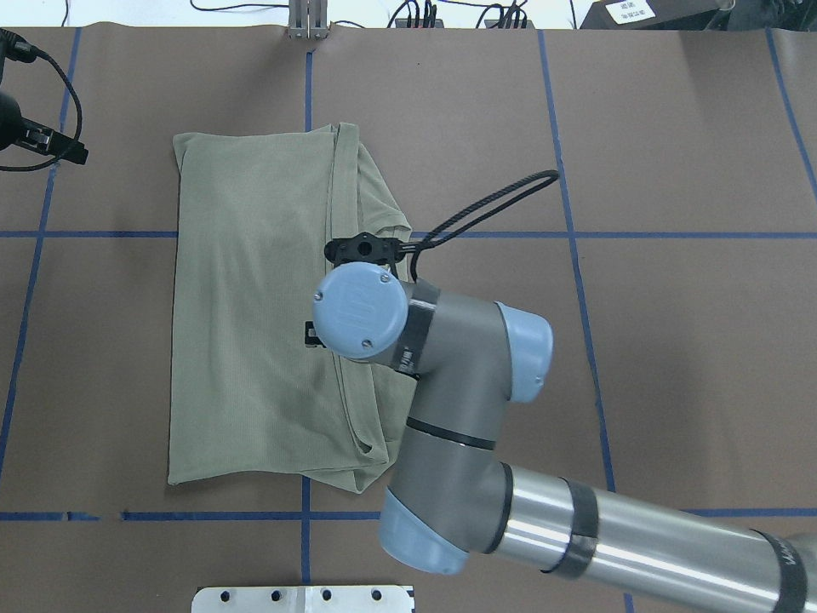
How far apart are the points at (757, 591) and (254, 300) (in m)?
0.626
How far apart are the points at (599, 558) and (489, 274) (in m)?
0.492
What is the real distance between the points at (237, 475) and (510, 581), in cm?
36.3
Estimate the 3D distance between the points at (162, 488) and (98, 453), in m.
0.100
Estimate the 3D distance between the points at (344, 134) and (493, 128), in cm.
24.9
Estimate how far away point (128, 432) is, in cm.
79.1
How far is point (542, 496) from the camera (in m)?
0.465
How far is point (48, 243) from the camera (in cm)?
89.0
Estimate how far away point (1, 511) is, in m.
0.758
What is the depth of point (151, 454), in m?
0.785
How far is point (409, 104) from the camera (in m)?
0.984
